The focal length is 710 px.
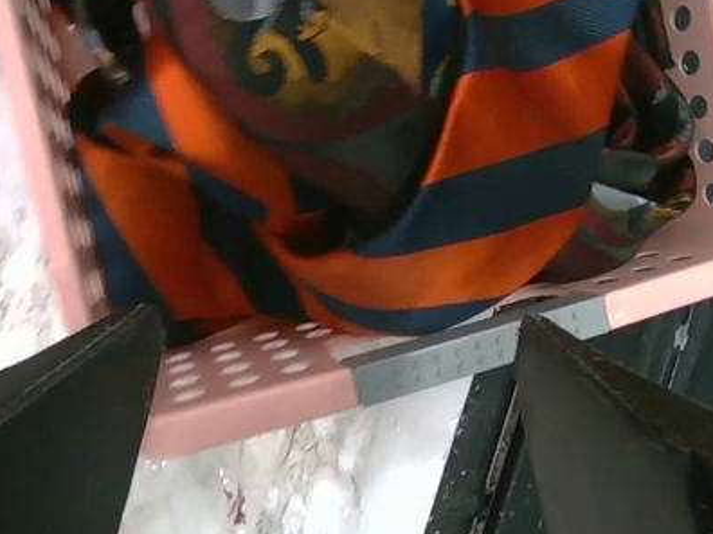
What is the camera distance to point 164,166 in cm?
18.0

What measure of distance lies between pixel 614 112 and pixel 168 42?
0.508 ft

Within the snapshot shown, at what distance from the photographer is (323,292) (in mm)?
190

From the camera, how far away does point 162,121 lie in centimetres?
16.1

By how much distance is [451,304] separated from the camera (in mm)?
192

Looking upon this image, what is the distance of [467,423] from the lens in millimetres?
286

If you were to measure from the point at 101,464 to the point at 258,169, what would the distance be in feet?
0.312

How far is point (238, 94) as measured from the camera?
15.6cm

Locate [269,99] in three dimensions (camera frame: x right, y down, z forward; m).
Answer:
(-0.019, -0.037, 0.154)

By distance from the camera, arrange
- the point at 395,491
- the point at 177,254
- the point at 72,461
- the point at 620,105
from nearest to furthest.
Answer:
1. the point at 72,461
2. the point at 177,254
3. the point at 620,105
4. the point at 395,491

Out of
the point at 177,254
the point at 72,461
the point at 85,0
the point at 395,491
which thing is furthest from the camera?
the point at 395,491

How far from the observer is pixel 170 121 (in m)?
0.161

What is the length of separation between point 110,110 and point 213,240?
0.063m

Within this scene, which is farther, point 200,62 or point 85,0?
point 85,0

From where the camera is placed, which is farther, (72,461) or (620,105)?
(620,105)

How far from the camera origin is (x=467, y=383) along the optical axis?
285mm

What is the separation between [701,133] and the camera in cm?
23.1

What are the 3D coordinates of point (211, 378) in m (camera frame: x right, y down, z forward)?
(-0.039, 0.030, 0.192)

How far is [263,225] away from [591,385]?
0.362ft

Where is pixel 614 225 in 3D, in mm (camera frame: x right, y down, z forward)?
(78, -13, 211)

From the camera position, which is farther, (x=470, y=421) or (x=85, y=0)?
(x=470, y=421)

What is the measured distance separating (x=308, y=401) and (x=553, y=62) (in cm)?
12.1

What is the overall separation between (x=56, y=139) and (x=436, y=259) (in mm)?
101
